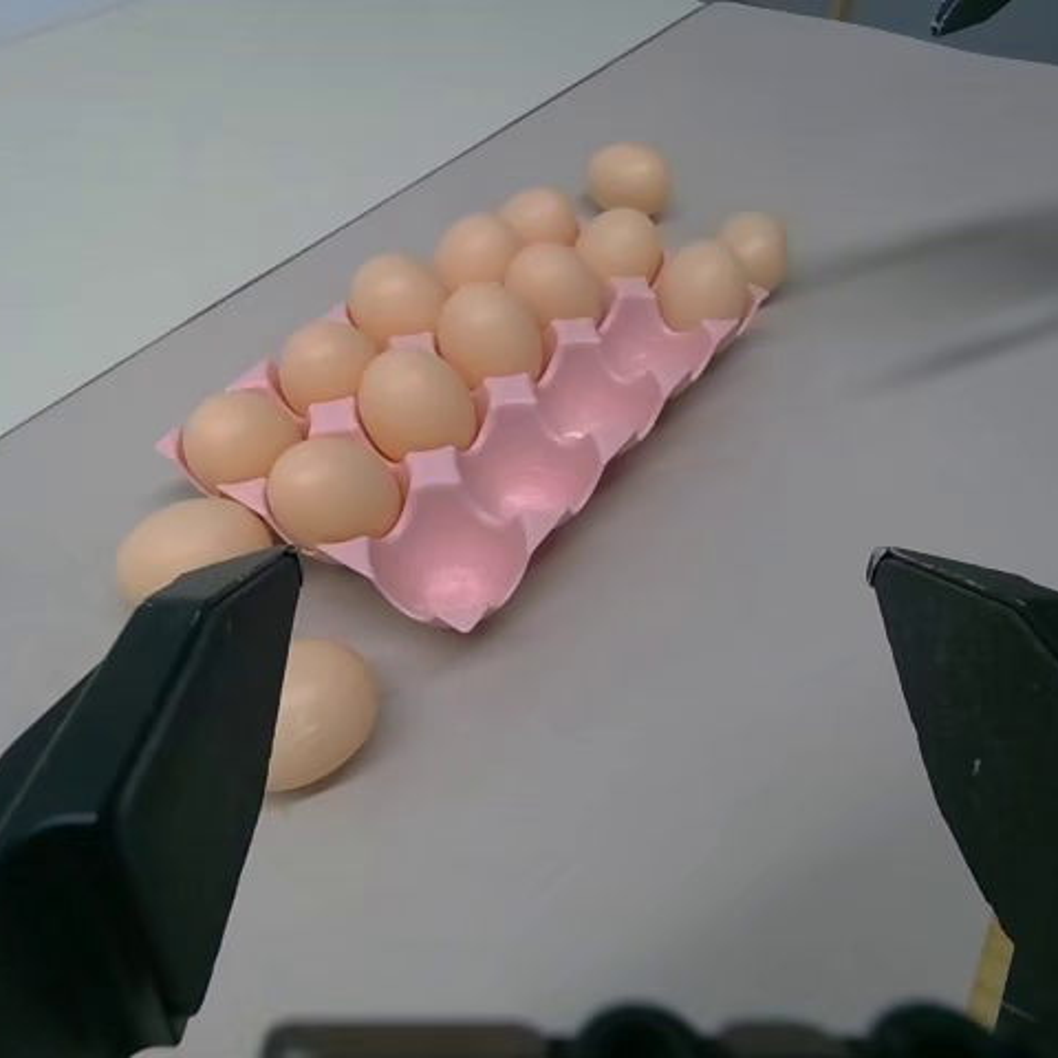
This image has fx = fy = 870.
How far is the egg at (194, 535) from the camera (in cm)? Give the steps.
Actual size ≈ 4.3 cm
Edge pixels: (117, 568), (249, 513)
Size in pixels = √((249 − 117)² + (568 − 513)²) = 143 px
Distance = focal length × actual size / size in pixels = 870 × 4.3 / 143 = 26.2 cm
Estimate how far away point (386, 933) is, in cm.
21.6
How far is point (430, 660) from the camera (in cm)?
27.4
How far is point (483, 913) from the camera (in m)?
0.220
